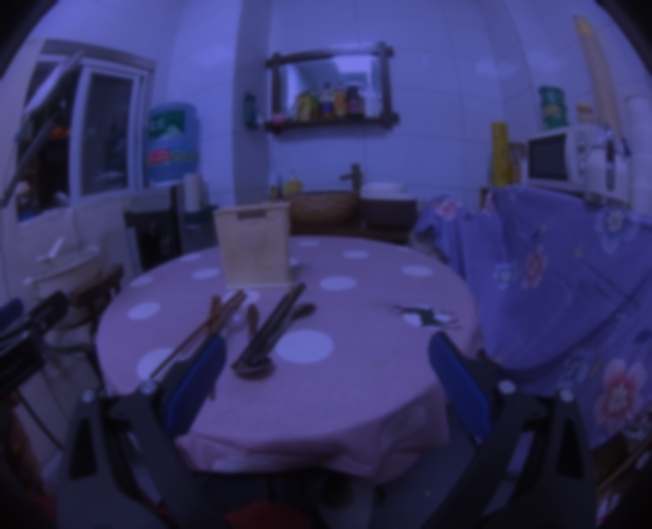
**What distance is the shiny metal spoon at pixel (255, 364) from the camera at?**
24.8cm

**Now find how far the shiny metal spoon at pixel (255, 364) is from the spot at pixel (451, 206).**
93.2cm

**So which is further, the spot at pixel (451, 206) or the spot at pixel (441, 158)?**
the spot at pixel (441, 158)

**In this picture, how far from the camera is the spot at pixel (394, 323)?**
34.1cm

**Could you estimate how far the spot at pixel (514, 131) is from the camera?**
96.9cm

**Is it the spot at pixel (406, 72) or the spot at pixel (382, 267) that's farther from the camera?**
the spot at pixel (406, 72)

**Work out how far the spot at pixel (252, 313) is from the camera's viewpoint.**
35.8cm

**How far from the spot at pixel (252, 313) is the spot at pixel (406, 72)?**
152.5cm

